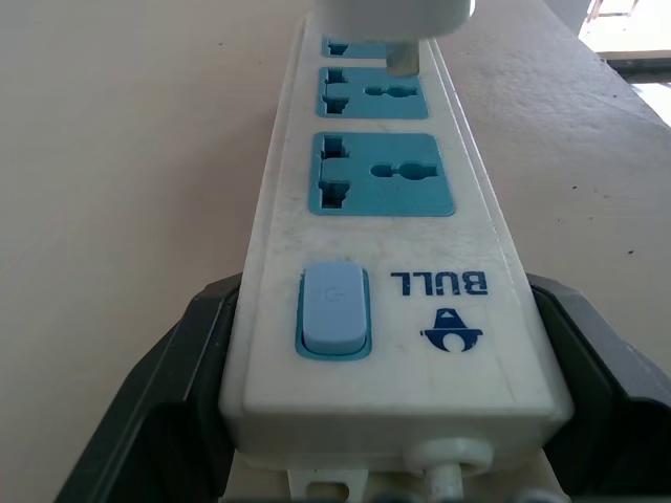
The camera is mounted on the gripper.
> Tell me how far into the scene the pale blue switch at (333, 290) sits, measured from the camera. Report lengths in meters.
0.072
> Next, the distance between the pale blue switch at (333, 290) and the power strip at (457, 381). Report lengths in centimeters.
2.5
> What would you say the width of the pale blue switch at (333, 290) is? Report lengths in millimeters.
11
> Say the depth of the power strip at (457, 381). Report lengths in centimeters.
6.4
